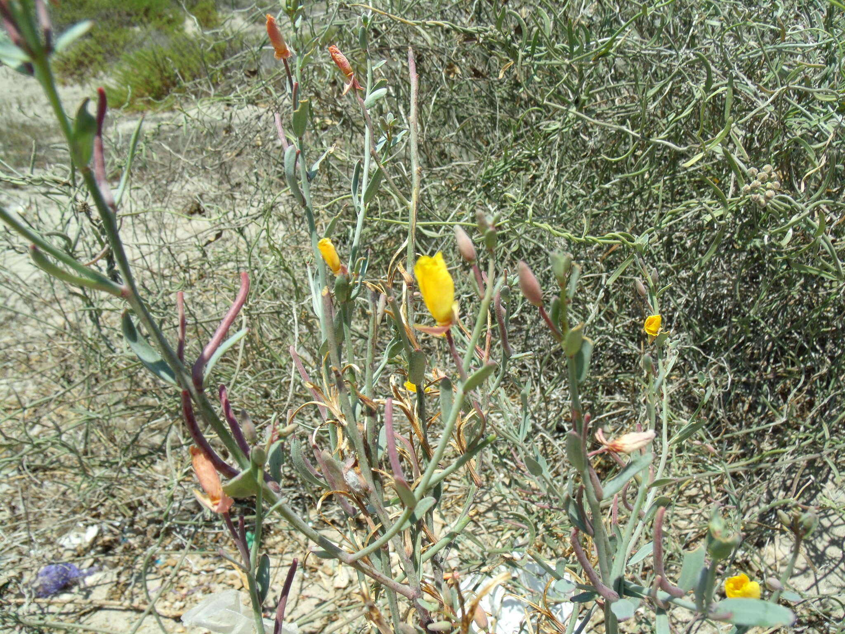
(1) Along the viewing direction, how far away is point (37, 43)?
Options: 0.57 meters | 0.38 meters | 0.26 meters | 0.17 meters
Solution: 0.17 meters
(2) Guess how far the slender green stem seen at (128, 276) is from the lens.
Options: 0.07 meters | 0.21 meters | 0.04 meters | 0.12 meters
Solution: 0.21 meters
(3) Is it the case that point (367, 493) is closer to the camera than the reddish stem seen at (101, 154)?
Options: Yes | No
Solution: No
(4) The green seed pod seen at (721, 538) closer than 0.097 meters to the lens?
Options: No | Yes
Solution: No
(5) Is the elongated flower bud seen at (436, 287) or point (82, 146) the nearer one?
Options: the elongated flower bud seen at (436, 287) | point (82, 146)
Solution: point (82, 146)
